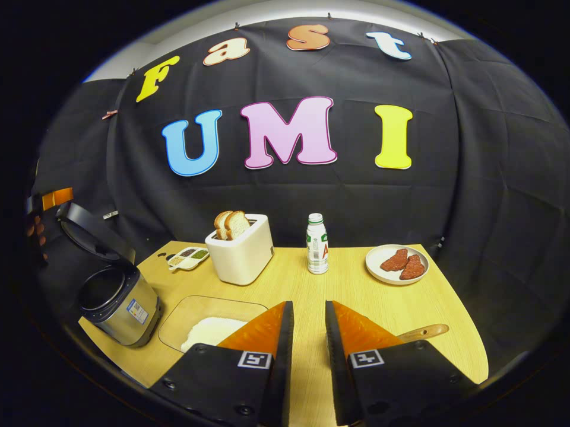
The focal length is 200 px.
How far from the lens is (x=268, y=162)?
0.724m

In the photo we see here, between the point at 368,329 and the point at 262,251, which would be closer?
the point at 368,329

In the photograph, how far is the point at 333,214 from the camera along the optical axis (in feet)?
2.477

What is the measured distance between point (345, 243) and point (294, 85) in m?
0.802

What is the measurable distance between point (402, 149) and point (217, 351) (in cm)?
84.2

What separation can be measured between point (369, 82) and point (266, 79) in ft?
1.415

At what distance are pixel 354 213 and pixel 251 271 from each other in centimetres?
48.1

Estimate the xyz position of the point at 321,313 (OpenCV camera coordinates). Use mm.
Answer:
(80, 268, 383)

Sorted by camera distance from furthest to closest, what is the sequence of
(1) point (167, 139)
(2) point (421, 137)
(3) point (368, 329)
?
(1) point (167, 139), (2) point (421, 137), (3) point (368, 329)

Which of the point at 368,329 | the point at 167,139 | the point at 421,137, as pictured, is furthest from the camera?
the point at 167,139

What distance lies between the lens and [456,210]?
2.029 feet

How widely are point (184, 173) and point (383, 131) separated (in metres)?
0.867

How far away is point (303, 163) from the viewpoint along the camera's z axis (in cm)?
70.8

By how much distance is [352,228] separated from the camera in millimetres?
761

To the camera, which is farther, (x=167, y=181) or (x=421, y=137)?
(x=167, y=181)

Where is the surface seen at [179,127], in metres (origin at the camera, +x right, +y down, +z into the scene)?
(-0.493, -0.442, 0.680)

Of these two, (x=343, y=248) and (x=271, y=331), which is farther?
(x=343, y=248)

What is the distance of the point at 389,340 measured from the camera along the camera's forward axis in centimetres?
6.8

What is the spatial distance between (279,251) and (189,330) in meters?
0.477

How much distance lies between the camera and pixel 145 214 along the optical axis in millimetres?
789

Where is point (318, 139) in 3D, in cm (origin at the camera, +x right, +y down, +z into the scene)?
(12.2, -32.7, 67.0)

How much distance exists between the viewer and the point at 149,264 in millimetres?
608

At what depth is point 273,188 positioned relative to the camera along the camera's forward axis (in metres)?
0.755
